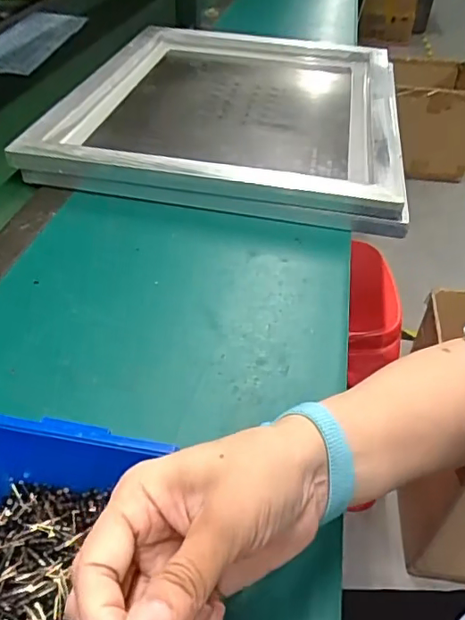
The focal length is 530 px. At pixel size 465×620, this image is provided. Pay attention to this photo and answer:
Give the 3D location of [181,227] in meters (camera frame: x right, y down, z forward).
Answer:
(-0.053, -0.086, 0.549)

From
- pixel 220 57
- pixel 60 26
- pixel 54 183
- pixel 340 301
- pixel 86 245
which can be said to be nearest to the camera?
pixel 340 301

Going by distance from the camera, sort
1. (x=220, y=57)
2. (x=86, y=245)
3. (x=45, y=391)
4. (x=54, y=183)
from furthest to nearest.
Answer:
1. (x=220, y=57)
2. (x=54, y=183)
3. (x=86, y=245)
4. (x=45, y=391)

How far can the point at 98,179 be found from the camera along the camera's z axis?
1.829ft

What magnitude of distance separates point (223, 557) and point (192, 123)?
598 mm

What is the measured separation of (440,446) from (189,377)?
0.177 meters

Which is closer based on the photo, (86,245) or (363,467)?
(363,467)

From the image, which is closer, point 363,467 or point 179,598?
point 179,598

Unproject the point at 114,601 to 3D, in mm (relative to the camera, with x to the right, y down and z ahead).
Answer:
(-40, 100, 182)

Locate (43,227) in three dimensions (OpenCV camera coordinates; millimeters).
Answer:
(-187, -81, 524)

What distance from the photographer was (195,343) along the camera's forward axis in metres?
0.416

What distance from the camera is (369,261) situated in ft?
3.072

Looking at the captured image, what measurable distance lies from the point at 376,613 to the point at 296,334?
26.5 cm

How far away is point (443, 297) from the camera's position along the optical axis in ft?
3.461

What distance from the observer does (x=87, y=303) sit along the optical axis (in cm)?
45.5

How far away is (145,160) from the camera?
0.542 m

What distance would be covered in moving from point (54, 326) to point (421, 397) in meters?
0.281

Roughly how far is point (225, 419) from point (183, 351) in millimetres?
67

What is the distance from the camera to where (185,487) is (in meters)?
0.208

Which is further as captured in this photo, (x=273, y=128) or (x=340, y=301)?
(x=273, y=128)

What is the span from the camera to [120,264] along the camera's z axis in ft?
1.607

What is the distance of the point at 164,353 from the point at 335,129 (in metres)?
0.457

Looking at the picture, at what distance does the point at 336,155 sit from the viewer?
0.635 meters
